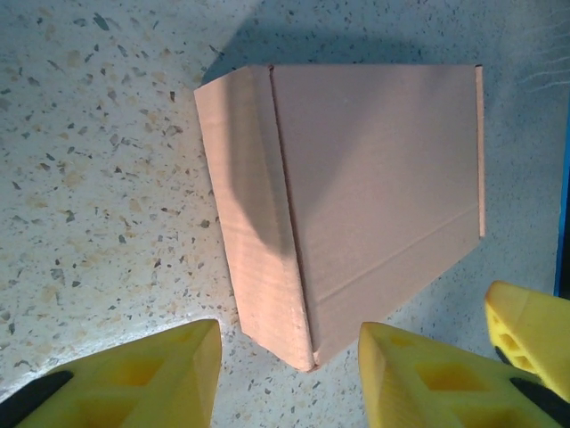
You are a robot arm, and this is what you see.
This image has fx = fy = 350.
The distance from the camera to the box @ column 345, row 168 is 11.9 centimeters.
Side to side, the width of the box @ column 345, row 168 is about 10.0 centimeters.
